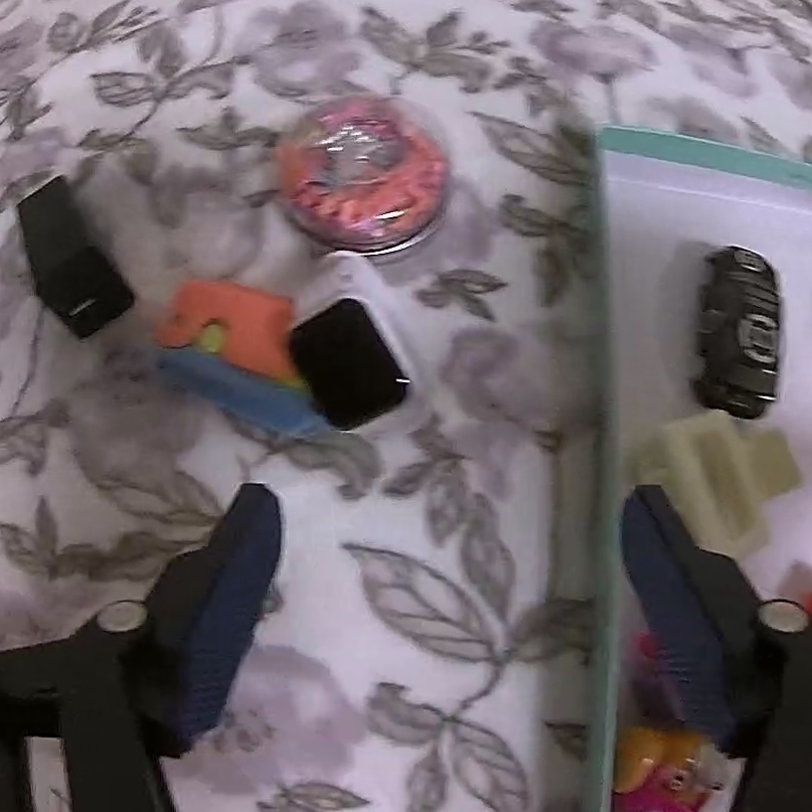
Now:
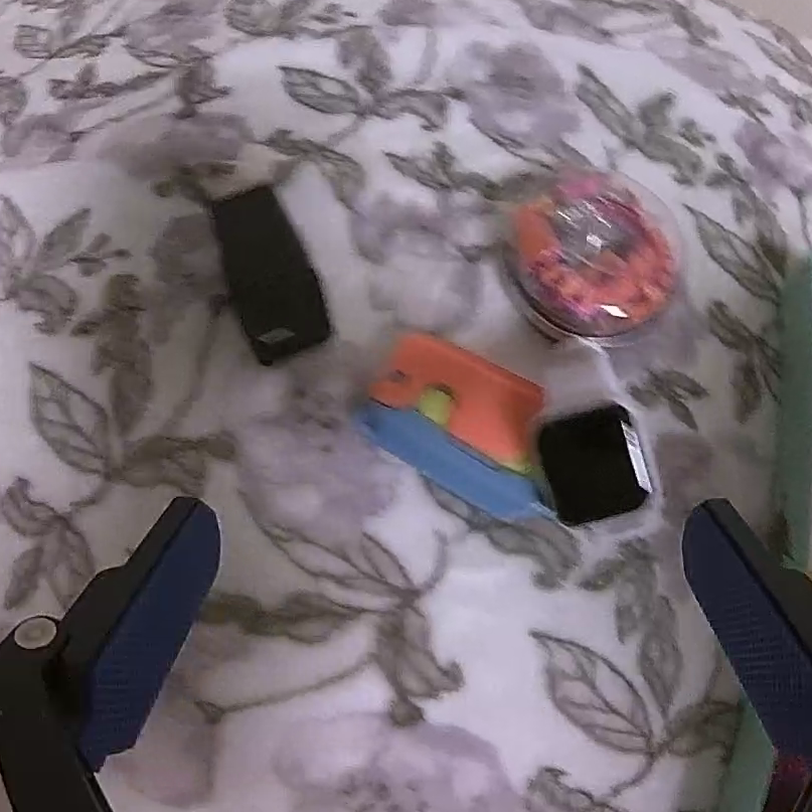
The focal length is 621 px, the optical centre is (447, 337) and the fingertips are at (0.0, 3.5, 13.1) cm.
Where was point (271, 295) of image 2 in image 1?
[70, 274]
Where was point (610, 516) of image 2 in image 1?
[383, 414]
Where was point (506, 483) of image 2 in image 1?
[285, 399]
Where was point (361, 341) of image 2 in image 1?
[160, 298]
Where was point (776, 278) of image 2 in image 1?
[579, 161]
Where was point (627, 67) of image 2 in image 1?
out of view
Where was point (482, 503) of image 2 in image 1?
[271, 424]
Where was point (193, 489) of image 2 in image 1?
[38, 457]
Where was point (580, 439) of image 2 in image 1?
[325, 340]
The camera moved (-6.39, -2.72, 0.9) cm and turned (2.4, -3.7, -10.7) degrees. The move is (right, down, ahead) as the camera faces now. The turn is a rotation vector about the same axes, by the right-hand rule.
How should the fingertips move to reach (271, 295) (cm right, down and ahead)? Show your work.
In image 1: (70, 274)
Lens distortion: too large to triangulate
Estimated depth ≈ 18.9 cm
Right of the camera = (x − centre x) × depth ÷ focal length = (271 − 447) × 18.9 ÷ 621 = -5.4 cm
Down from the camera = (y − centre y) × depth ÷ focal length = (295 − 337) × 18.9 ÷ 621 = -1.3 cm
From the fingertips = (right, down, depth) − fingertips = (-5.4, -1.3, 18.9) − (0.0, 3.5, 13.1) = (-5.4, -4.8, 5.8) cm
Between the fingers? no
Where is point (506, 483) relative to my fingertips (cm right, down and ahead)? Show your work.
In image 1: (285, 399)
Lens distortion: small
Corrected for the turn = (285, 399) rotated by (-2.4, 3.7, 10.7) degrees = (315, 397)
Shift in x = 315 − 506 = -191 px
Pixels from centre = 315 − 447 = -132 px
Depth = (focal length × move right − pixels from centre × move ahead) ÷ shift = (621 × (-6.39) − (-132) × 0.9) ÷ (-191) = (-3968.19 − (-118.8)) ÷ (-191) = -3849.39 ÷ (-191) = 20.2 cm
Right of the camera ≈ 2.0 cm
Down from the camera ≈ 4.9 cm
From the fingertips = (right, down, depth) − fingertips = (2.0, 4.9, 20.2) − (0.0, 3.5, 13.1) = (2.0, 1.4, 7.1) cm
Between the fingers? no
